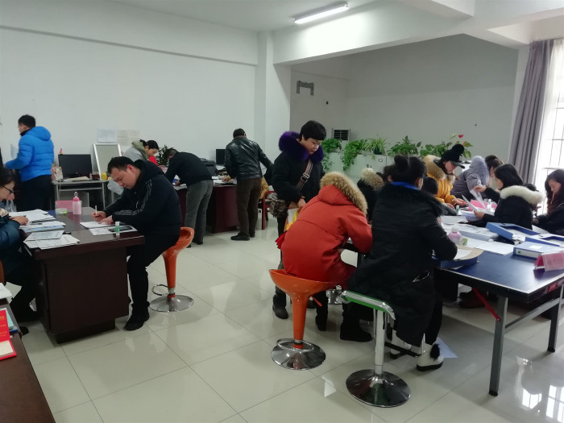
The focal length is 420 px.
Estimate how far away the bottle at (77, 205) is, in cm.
381.2
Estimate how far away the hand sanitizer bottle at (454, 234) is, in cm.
299.7
